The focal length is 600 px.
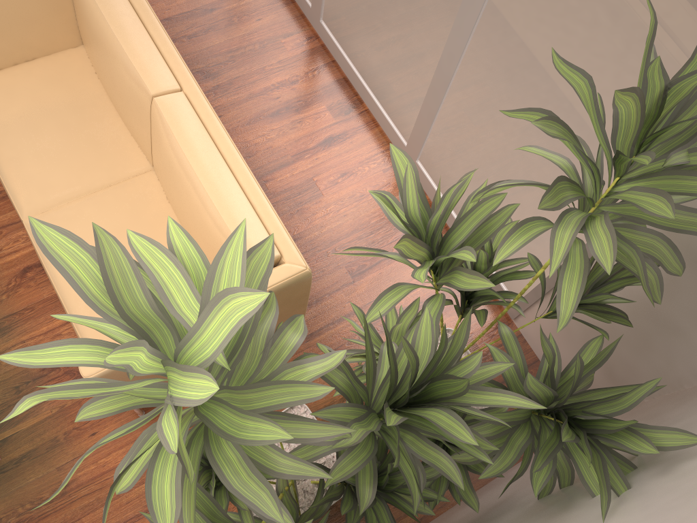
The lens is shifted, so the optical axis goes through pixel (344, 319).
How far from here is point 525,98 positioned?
89.4 inches

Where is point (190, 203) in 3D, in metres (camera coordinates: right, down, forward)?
(-0.59, -0.44, 2.30)

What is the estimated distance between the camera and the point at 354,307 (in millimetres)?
2263

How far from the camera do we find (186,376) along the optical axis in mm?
806

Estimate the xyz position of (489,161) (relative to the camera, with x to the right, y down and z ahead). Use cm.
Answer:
(64, -70, 264)

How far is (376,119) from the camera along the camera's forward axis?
3.36 meters

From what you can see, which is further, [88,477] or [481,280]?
[88,477]

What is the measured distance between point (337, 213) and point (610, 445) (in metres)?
1.89

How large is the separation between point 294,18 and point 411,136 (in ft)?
3.71

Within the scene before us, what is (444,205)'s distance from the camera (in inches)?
62.3

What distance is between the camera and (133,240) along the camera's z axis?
110 cm

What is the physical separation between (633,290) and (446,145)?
44.4 inches

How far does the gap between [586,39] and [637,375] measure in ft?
4.32

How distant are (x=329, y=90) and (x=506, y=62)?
4.54 ft

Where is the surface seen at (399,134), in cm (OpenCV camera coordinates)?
(30, -100, 323)

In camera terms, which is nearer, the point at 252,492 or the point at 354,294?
the point at 252,492

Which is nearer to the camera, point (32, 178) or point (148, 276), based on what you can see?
point (148, 276)

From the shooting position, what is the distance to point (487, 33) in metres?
2.29

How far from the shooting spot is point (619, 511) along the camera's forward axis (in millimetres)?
1372

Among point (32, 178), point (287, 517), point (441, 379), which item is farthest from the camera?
point (32, 178)

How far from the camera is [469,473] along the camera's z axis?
2.83 m

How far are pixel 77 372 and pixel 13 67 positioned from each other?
1.42 meters

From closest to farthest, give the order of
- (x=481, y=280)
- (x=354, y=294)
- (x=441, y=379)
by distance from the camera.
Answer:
(x=441, y=379), (x=481, y=280), (x=354, y=294)
